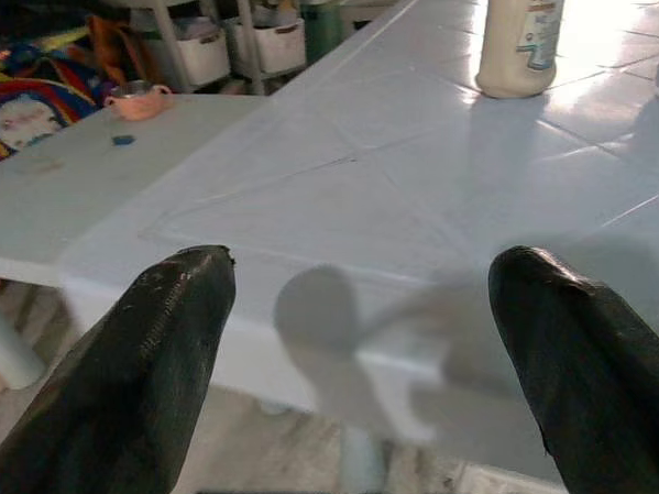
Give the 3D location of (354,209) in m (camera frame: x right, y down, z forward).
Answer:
(0.011, -0.016, 0.198)

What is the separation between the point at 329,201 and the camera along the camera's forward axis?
0.674ft

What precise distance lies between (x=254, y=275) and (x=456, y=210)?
8.8 centimetres

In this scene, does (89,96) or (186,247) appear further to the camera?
(89,96)

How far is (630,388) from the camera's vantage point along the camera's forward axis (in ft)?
0.198

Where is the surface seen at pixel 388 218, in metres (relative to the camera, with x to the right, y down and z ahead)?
(0.025, -0.012, 0.190)

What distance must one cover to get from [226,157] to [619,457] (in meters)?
0.229

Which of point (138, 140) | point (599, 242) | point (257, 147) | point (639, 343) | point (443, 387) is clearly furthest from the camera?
point (138, 140)

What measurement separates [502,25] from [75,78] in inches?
54.09

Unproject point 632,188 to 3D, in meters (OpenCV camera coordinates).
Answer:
(0.132, -0.026, 0.194)

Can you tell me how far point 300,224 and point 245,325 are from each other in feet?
0.189

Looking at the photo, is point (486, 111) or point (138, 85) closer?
point (486, 111)

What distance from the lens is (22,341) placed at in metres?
1.062

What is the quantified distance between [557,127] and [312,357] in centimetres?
20.0

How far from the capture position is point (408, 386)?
13.4 cm

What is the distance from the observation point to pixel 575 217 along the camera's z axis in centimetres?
18.0

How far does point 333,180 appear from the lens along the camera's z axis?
22.0cm

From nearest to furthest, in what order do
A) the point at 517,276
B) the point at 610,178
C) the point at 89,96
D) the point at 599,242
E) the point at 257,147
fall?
the point at 517,276 → the point at 599,242 → the point at 610,178 → the point at 257,147 → the point at 89,96

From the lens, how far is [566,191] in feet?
0.643

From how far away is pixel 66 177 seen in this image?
907mm

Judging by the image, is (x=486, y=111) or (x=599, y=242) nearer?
(x=599, y=242)

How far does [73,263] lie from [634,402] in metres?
0.191

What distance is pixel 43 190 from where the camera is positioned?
34.39 inches
